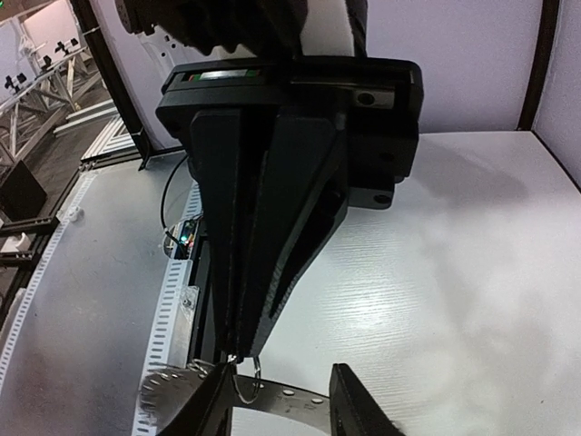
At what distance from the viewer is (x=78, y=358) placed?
0.398 meters

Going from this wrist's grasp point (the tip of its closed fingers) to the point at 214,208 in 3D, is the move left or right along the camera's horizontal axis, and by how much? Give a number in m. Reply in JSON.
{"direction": "left", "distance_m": 0.021}

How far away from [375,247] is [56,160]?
332.5 centimetres

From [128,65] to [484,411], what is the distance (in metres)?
0.890

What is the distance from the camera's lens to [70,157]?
2.533 metres

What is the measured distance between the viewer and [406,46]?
21.66 inches

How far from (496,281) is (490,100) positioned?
0.504 metres

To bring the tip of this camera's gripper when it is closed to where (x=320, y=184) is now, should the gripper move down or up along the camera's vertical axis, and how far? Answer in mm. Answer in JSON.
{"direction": "up", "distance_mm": 62}

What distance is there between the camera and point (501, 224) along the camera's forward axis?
1.451ft

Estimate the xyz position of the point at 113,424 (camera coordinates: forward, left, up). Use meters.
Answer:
(0.320, 0.233, -0.284)

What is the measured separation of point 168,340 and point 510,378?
1.548 feet

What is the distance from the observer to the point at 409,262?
434 mm

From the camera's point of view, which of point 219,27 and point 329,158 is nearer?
point 219,27

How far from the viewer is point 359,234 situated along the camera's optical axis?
485 millimetres

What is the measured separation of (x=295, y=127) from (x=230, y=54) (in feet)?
0.166

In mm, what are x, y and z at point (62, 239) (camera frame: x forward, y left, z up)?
(605, 519, -49)

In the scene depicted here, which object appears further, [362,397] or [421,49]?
[421,49]

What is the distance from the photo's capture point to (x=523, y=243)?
0.407 m

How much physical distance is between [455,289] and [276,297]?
38.1 centimetres

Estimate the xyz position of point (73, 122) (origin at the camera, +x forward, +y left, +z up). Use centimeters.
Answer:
(110.4, 91.1, 42.1)

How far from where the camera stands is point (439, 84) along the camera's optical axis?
0.607 meters

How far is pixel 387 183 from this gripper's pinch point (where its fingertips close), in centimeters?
8.7

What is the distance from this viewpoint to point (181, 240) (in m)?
0.542

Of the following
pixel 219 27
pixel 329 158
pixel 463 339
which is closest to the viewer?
pixel 219 27

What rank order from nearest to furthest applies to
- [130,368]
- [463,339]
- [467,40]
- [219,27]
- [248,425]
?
[219,27] < [248,425] < [463,339] < [130,368] < [467,40]

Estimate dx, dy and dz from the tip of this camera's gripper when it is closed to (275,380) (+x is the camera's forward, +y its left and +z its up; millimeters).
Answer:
(257, 9, -148)

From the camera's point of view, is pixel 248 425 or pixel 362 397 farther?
pixel 248 425
